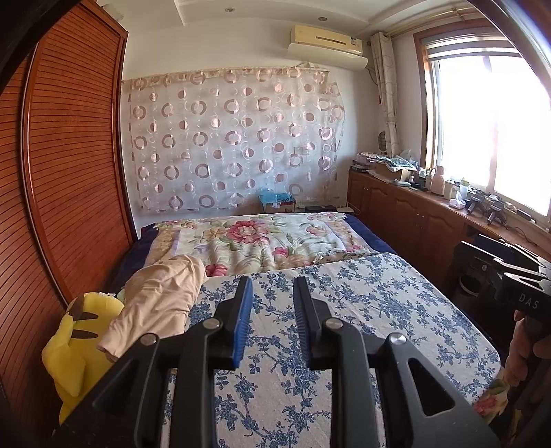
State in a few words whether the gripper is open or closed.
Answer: Open
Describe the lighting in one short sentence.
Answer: Bright daylight comes in from the right and overexposes the window.
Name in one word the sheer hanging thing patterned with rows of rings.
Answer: Curtain
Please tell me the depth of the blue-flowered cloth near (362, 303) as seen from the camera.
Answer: 38.5 centimeters
